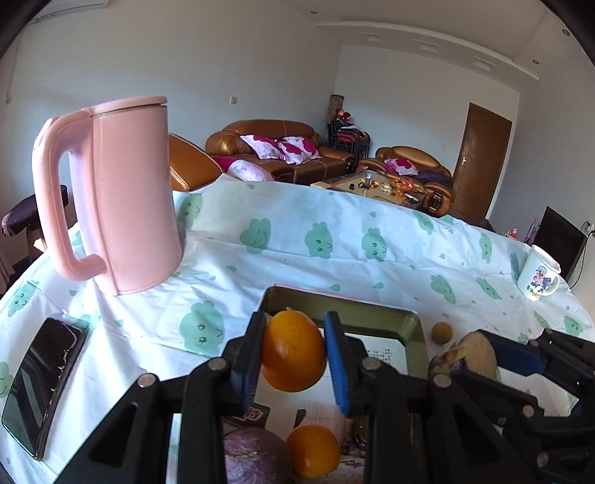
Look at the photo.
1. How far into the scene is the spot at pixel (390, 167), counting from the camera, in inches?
128.4in
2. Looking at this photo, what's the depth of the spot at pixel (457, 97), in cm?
292.3cm
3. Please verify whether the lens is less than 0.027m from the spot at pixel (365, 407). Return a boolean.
False
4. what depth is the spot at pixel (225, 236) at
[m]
0.345m
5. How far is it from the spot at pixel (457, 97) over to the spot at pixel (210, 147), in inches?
162.3in
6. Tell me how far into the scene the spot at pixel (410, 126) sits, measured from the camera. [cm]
359.4cm
